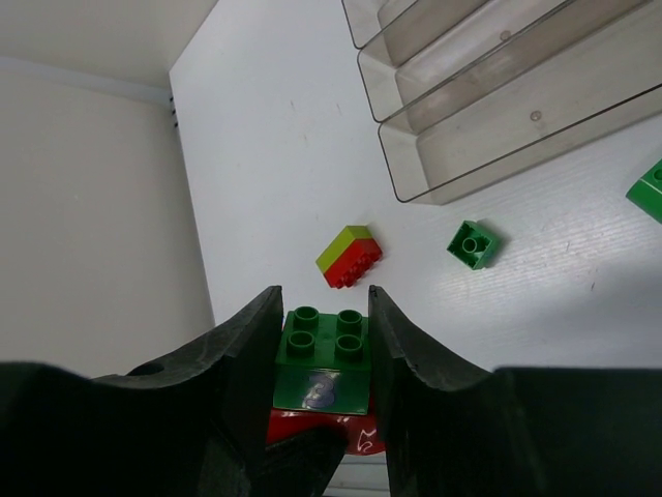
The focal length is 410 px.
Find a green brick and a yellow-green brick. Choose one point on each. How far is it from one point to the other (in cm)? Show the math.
Green brick: at (323, 357), depth ~ 12.8 cm
Yellow-green brick: at (353, 233), depth ~ 43.3 cm
Gap across the image ~ 5.2 cm
Depth gap = 43.3 - 12.8 = 30.5 cm
Total distance = sqrt(gap across the image**2 + depth gap**2) = sqrt(5.2**2 + 30.5**2) = 30.9 cm
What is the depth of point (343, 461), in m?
0.487
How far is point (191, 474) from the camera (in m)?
0.067
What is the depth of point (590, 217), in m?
0.307
